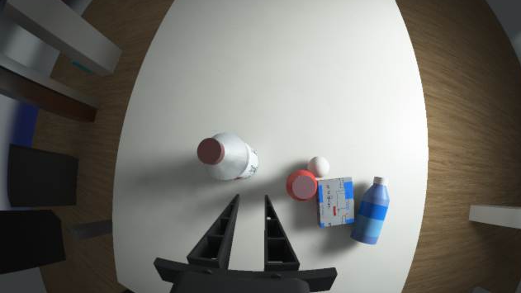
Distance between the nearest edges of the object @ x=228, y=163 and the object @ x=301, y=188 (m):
0.060
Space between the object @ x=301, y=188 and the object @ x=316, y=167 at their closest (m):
0.005
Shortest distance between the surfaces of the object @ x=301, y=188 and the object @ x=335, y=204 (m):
0.010
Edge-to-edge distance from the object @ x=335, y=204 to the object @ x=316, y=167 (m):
0.005
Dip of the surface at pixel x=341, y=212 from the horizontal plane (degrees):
0
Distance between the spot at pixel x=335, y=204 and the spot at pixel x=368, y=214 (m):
0.065
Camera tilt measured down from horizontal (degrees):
78
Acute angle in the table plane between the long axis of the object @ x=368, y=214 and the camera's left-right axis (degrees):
73
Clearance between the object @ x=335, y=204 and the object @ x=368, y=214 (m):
0.006
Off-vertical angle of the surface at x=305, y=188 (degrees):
90
